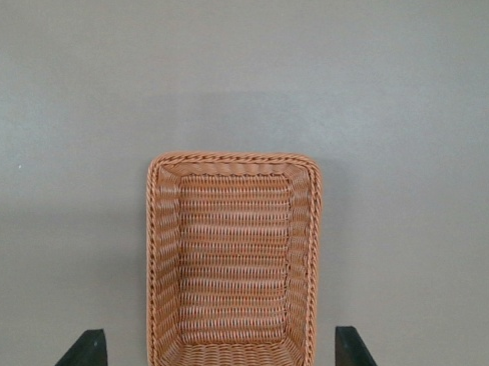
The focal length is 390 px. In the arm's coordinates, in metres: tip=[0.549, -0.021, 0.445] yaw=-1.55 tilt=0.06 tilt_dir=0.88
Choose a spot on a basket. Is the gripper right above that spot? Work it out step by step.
Basket: at (234, 217)
Spot straight below the gripper: (249, 210)
Gap right in the picture ~ -0.023 m
Gap up in the picture ~ -0.012 m
Picture right, in the arm's axes = (cos(yaw), sin(yaw)) = (cos(-1.55), sin(-1.55)) = (0.021, -1.000)
Picture up, in the arm's axes = (-sin(yaw), cos(yaw)) = (1.000, 0.021)
Move = gap right * picture right + gap up * picture up = -0.023 * (0.021, -1.000) + (-0.012) * (1.000, 0.021) = (-0.012, 0.023) m
Target = tip + move = (0.549, -0.021) + (-0.012, 0.023) = (0.537, 0.002) m
Length of the move = sqrt((-0.012)**2 + 0.023**2) = 0.026 m
Lined up (within 0.02 m)? 0.026 >= 0.02, so no
